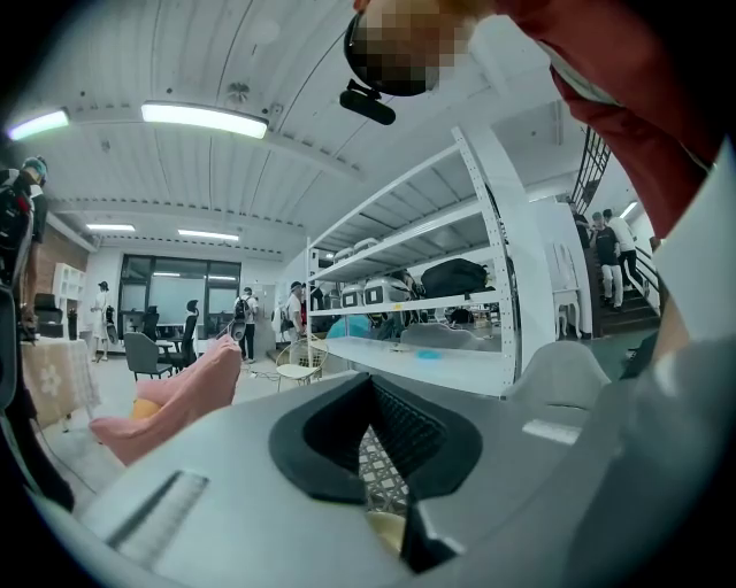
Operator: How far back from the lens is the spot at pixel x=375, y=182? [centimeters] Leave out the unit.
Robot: 235
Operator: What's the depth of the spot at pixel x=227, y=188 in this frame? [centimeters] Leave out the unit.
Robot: 202
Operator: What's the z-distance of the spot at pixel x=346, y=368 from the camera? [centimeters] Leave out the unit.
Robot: 242
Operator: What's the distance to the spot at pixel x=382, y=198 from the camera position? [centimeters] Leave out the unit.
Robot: 124
